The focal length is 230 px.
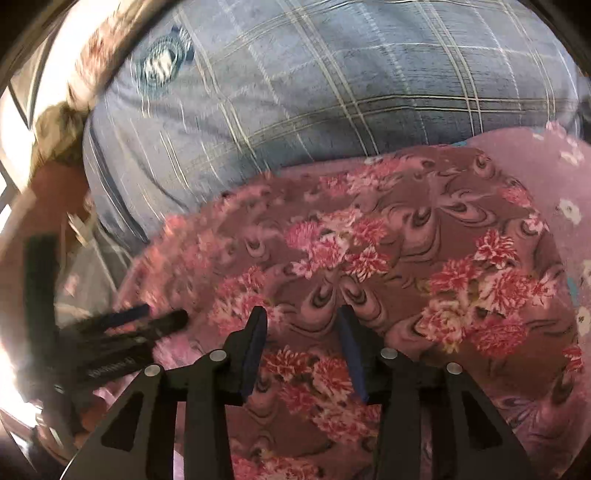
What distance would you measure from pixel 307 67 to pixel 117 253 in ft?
1.92

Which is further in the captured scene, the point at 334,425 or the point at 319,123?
the point at 319,123

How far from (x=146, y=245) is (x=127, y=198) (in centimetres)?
13.9

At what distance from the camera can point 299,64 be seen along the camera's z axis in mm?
201

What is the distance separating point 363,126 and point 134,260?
578 mm

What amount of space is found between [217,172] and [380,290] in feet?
1.02

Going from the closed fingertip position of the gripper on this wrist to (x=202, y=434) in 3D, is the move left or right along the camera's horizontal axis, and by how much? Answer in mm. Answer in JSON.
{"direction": "left", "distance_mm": 26}

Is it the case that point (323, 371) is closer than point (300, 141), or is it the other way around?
point (323, 371)

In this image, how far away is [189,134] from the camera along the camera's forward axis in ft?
0.97

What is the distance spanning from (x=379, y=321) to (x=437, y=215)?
0.07m

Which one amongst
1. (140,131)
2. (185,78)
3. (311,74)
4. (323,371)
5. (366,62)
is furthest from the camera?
(140,131)

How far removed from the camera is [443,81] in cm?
15.8

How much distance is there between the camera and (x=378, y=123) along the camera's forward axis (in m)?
0.22

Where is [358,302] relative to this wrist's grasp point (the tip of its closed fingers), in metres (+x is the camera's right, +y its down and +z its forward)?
(0.030, -0.009, -0.015)

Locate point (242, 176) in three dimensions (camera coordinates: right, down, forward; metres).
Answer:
(-0.085, -0.112, 0.320)

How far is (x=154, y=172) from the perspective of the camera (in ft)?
1.19

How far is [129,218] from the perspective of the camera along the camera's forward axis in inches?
18.18

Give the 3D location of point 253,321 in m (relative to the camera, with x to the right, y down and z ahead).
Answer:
(-0.022, 0.033, 0.104)

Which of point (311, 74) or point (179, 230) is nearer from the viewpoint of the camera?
point (311, 74)

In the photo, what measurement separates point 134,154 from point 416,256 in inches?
20.32

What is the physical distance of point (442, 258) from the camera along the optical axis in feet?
0.34

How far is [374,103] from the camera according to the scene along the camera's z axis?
0.679 ft

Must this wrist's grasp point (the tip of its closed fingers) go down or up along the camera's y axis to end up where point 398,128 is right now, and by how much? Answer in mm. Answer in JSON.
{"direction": "up", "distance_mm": 179}

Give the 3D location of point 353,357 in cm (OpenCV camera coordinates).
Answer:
(2.2, 4.3, 8.2)

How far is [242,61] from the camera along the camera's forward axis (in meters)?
0.21

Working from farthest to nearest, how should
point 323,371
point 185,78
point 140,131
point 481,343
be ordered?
1. point 140,131
2. point 185,78
3. point 323,371
4. point 481,343

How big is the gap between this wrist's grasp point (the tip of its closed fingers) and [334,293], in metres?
0.02
